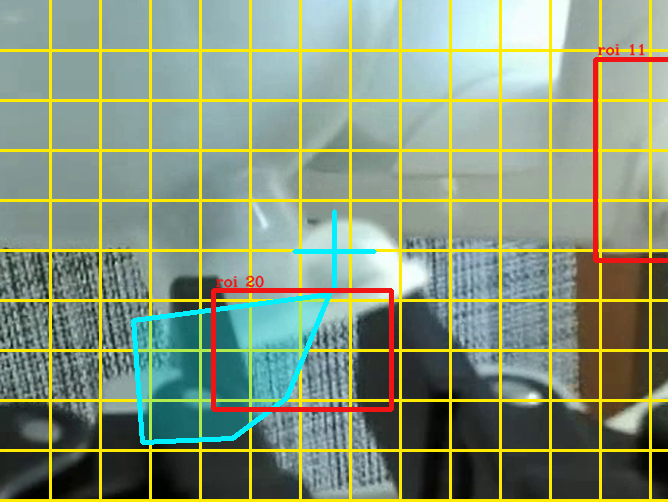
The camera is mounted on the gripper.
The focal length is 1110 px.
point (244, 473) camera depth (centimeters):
10.7
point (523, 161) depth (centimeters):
24.7
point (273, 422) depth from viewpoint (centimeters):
36.3
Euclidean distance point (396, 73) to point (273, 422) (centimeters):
13.2
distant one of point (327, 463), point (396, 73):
point (327, 463)
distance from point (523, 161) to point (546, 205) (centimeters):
1.0
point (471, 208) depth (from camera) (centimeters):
25.5
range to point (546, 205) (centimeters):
24.5
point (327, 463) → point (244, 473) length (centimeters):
27.6
